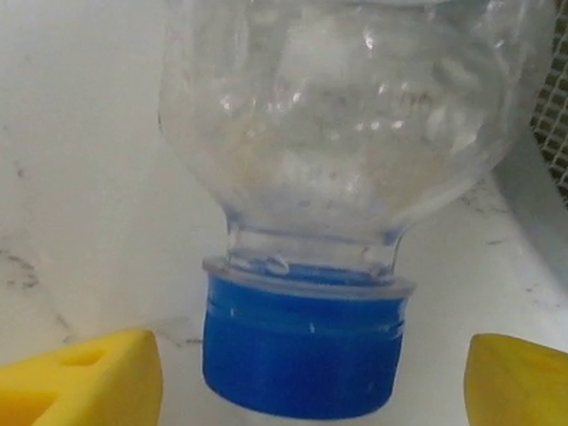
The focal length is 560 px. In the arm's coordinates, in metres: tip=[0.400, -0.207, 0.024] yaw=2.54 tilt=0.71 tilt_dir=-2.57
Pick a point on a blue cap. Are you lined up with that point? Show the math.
Blue cap: at (303, 341)
Where the gripper would land if lowered straight down: (314, 360)
Error right in the image ≈ -0.006 m
Error up in the image ≈ 0.005 m
Image right, in the arm's axes = (cos(yaw), sin(yaw)) = (cos(2.54), sin(2.54)) = (-0.824, 0.566)
Image up, in the arm's axes = (-sin(yaw), cos(yaw)) = (-0.566, -0.824)
Move = error right × image right + error up × image up = -0.006 × (-0.824, 0.566) + 0.005 × (-0.566, -0.824) = (0.002, -0.008) m
New position = tip + move = (0.400, -0.207) + (0.002, -0.008) = (0.402, -0.215) m
Length of the move = √(0.002² + (-0.008)²) = 0.008 m
Lined up (within 0.02 m)? 0.008 < 0.02, so yes
